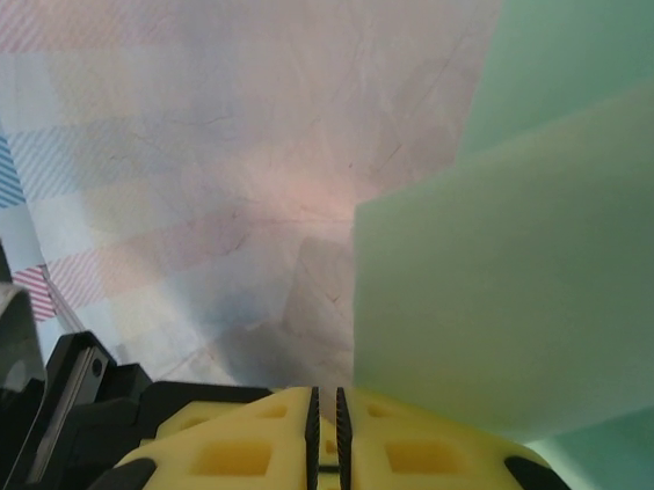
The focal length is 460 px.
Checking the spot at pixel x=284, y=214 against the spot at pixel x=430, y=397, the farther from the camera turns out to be the spot at pixel x=284, y=214.
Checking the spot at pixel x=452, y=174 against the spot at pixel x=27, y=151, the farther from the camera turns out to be the spot at pixel x=27, y=151.
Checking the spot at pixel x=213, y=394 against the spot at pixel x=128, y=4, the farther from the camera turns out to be the spot at pixel x=128, y=4.
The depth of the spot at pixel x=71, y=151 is 29cm.
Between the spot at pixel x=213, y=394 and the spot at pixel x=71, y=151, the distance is 23cm.
